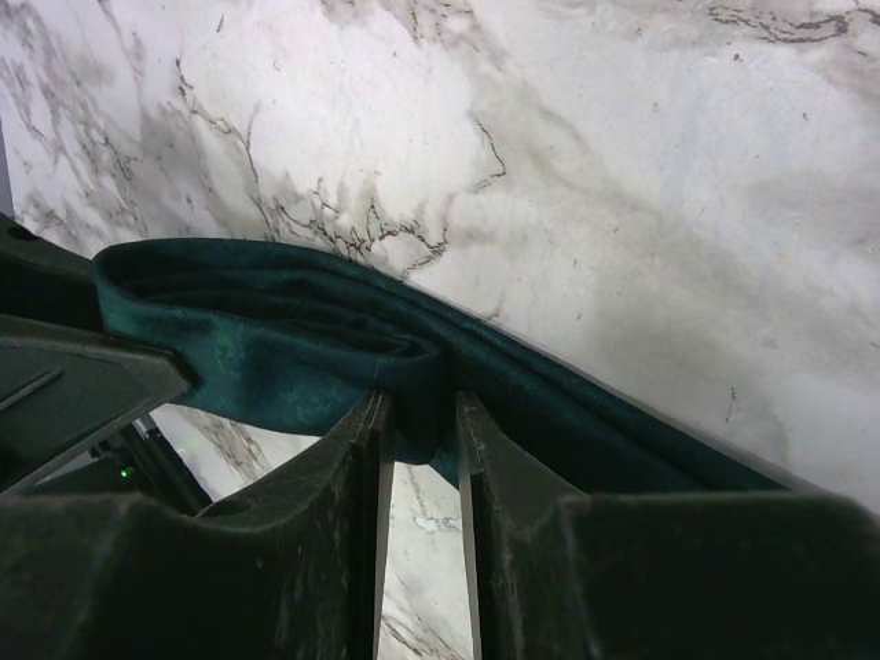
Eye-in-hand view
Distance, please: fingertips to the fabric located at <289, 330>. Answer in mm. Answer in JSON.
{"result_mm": 42}
